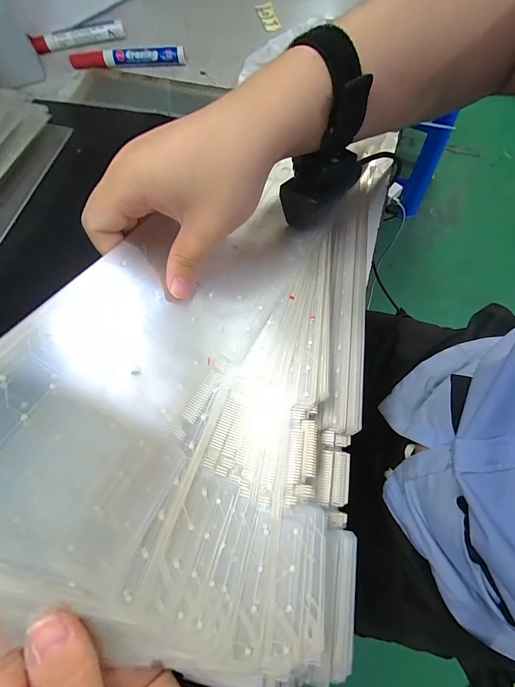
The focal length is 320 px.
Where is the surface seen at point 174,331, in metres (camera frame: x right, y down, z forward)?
(-0.056, -0.008, 0.213)

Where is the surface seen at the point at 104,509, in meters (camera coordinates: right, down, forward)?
(-0.080, 0.086, 0.165)

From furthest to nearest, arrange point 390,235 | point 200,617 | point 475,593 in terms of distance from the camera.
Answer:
1. point 390,235
2. point 475,593
3. point 200,617

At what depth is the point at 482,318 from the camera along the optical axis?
18.07 inches

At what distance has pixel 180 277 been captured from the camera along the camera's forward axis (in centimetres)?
21.4

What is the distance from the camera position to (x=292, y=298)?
234mm

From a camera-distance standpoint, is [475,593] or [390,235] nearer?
[475,593]

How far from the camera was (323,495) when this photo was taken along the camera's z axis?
0.21 m

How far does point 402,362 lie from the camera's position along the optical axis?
45.0 centimetres

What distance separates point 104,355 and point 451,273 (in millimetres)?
1799

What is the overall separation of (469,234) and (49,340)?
205.7cm

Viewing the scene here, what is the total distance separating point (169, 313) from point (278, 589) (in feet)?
0.58

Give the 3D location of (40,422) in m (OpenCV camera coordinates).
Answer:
(-0.111, 0.040, 0.161)

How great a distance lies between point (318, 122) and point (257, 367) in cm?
15.6

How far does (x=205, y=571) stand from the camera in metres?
0.18

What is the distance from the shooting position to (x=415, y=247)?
1.47 meters

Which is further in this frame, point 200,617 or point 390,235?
point 390,235

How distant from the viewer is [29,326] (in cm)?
16.4

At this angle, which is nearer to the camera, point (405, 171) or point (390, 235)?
point (390, 235)

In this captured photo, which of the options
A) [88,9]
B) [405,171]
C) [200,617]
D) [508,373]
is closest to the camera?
[200,617]

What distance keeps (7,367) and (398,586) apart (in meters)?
0.42

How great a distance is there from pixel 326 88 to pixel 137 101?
0.30 metres

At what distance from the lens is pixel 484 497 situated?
268 millimetres
